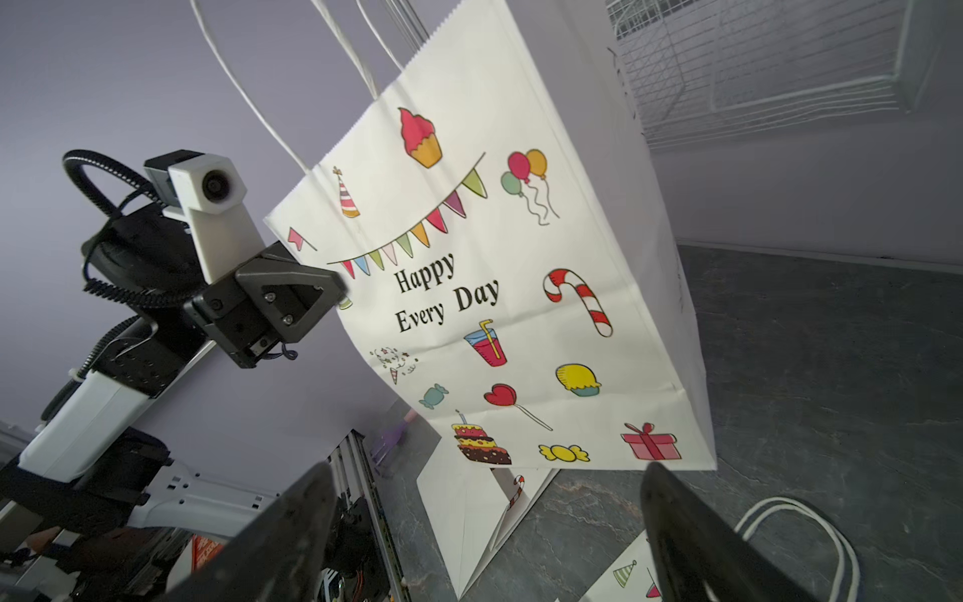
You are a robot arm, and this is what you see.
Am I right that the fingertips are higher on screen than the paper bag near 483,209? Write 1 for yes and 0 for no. 0
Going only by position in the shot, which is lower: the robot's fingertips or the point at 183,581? the point at 183,581
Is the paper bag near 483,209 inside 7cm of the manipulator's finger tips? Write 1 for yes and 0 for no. 0
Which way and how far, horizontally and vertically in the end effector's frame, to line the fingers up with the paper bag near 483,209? left: 0.2cm, then up: 5.0cm
